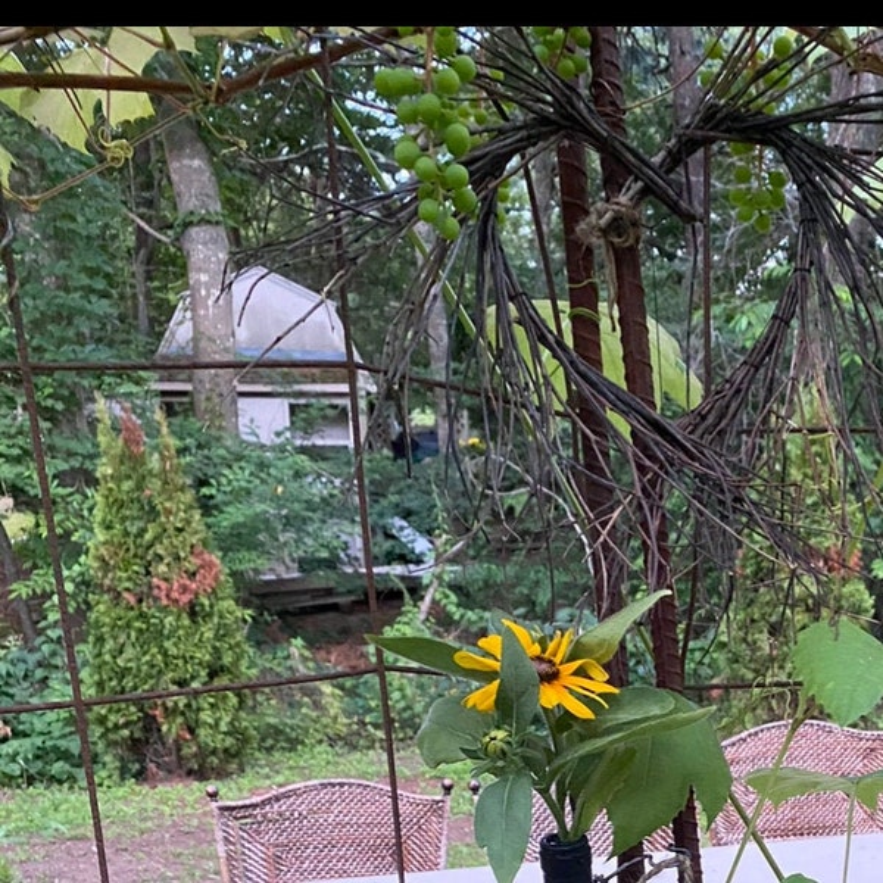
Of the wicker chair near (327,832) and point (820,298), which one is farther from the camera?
wicker chair near (327,832)
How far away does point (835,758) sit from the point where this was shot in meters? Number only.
3.15
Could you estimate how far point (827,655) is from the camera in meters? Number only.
1.56
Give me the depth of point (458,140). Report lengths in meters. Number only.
1.48
